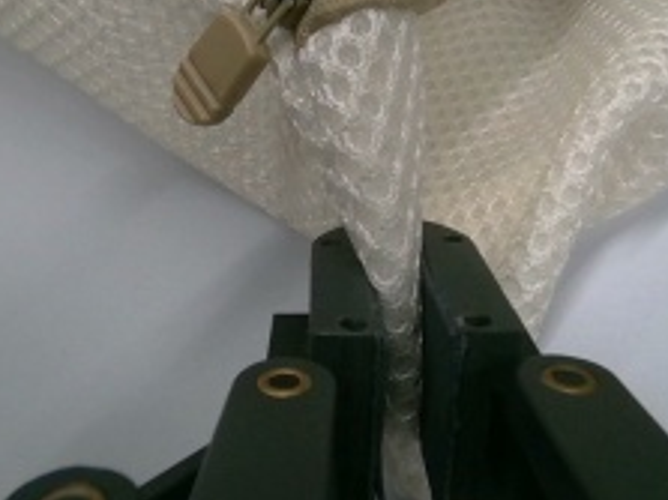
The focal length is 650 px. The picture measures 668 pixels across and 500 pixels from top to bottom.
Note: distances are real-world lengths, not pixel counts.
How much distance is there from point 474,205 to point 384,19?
0.142 feet

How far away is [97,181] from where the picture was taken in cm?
13.0

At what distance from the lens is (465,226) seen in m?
0.110

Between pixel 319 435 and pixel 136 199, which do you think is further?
pixel 136 199

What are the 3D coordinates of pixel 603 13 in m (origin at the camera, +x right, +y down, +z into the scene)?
(0.055, -0.048, 0.133)

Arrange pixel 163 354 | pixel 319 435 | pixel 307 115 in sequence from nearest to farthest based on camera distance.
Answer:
pixel 319 435 < pixel 307 115 < pixel 163 354

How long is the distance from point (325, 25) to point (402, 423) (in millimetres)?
53

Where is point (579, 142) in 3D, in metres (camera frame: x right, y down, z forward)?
(0.040, -0.018, 0.106)

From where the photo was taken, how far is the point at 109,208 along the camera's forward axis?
0.126 meters

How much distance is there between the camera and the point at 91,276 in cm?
11.9

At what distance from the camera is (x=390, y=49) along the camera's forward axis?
0.080 metres

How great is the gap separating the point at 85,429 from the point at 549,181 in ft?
0.283

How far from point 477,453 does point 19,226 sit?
9.7 cm

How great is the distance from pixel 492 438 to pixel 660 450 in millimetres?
21

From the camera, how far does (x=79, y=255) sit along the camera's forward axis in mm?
121

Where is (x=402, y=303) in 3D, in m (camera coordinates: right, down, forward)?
(0.009, 0.007, 0.086)

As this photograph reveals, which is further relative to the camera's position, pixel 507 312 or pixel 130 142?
pixel 130 142

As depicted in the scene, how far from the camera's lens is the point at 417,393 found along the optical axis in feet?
0.286

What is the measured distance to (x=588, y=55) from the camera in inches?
4.86

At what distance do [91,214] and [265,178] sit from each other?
0.040m

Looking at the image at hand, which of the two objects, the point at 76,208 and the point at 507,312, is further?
the point at 76,208

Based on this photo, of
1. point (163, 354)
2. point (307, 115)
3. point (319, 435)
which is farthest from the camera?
point (163, 354)

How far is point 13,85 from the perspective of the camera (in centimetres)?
14.3
